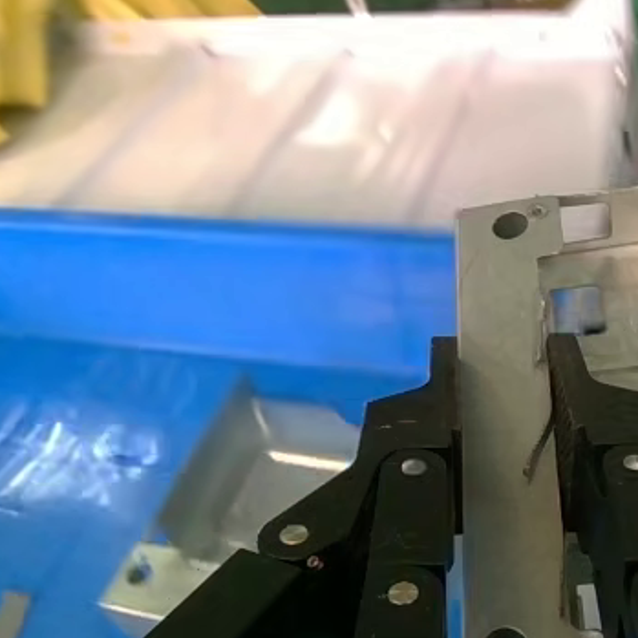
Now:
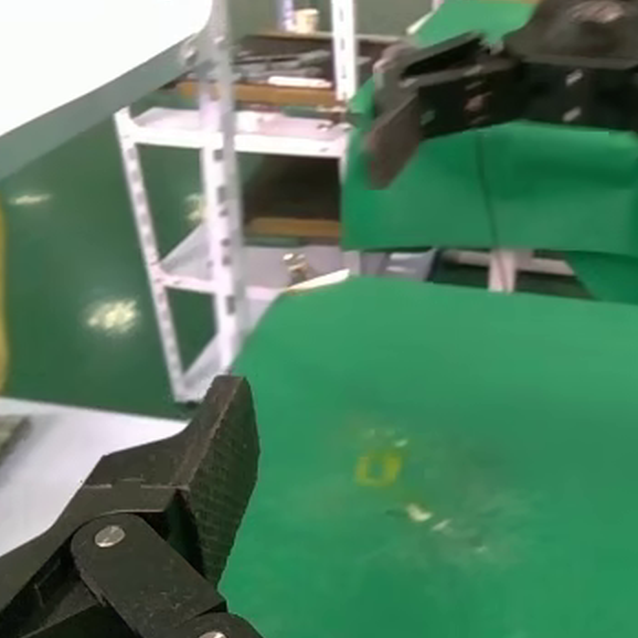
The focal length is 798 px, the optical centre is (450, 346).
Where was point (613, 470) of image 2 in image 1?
out of view
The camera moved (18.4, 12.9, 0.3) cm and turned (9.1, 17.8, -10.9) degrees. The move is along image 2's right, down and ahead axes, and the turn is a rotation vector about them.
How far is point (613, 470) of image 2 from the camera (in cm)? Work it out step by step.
Same point in image 1: out of view, so can't triangulate
Depth ≈ 60.6 cm
